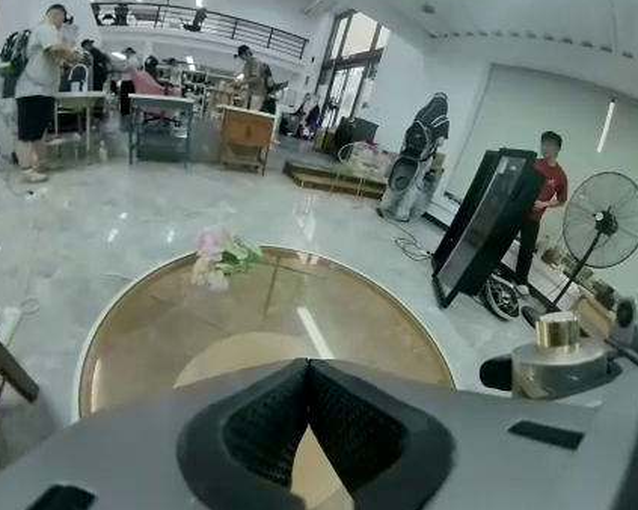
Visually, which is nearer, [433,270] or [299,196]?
[433,270]

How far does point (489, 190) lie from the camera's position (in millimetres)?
1248

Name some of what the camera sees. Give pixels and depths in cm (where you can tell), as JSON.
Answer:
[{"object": "table", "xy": [148, 331]}, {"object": "small flower spray", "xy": [219, 257], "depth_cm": 38.2}, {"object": "container", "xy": [558, 332]}]

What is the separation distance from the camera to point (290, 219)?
184.8 centimetres

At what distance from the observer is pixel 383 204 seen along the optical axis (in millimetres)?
2850

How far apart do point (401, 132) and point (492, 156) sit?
101.22 inches

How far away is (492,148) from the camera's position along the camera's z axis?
2.567 meters

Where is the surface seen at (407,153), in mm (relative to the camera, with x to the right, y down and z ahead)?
(1067, -1200, 2482)

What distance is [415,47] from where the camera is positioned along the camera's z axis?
280.2 cm

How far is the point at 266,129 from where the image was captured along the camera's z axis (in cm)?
243.2

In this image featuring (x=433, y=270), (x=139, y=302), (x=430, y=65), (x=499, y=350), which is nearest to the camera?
(x=139, y=302)

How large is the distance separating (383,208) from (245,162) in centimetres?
188.0

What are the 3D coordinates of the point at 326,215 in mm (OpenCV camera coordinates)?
(75, -389, 2187)

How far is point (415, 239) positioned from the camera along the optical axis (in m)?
2.376

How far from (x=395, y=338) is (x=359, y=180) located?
10.963 feet

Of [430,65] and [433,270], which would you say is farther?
[430,65]

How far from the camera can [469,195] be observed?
1638 mm

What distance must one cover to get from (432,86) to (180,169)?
3.888 metres
